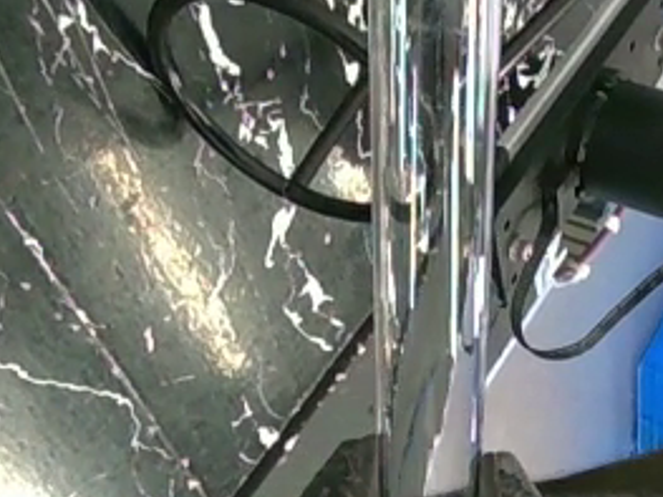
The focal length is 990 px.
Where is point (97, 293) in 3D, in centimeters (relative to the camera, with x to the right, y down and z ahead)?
(-6.3, 1.3, 27.6)

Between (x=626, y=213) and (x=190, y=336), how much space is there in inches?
16.14

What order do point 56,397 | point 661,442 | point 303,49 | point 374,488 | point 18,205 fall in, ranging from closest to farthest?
point 374,488 < point 18,205 < point 56,397 < point 303,49 < point 661,442

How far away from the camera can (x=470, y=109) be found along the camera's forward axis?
111 mm

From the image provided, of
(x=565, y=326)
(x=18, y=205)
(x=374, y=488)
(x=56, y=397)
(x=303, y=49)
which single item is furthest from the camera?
(x=565, y=326)

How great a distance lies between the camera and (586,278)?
0.616 m

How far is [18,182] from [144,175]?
41mm

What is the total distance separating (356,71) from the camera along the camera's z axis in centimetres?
33.8

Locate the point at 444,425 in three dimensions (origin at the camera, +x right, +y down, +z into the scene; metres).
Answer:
(0.015, 0.024, 0.130)

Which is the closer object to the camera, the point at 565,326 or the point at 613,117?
the point at 613,117

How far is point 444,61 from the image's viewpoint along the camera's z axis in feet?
0.354

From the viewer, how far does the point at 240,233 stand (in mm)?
319

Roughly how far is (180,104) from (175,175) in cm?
2.1

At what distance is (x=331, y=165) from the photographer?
34.7 cm

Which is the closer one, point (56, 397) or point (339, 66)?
point (56, 397)

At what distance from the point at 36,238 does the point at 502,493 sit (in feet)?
0.564

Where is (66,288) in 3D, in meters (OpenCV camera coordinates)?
(-0.068, 0.011, 0.266)

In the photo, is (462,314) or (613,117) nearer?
(462,314)

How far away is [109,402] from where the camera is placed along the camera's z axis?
29.3 centimetres

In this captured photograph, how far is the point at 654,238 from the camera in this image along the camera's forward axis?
2.347ft

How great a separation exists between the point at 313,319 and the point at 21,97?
158 mm

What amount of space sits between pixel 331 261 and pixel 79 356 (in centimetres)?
11.6

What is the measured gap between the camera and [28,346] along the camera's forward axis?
0.262 meters
